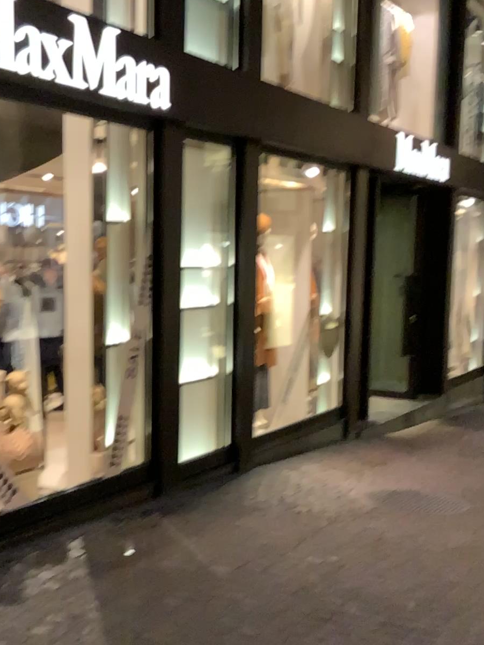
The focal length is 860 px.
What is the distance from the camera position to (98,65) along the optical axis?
189 inches

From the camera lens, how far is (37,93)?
441 cm

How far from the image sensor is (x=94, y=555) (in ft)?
14.3

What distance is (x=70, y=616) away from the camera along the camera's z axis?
3552 millimetres

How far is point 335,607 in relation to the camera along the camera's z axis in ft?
12.6

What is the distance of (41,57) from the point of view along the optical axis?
4.39m

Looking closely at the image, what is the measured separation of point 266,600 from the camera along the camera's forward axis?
3.89 meters

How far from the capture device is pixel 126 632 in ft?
11.3

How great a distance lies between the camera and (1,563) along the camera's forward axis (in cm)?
413
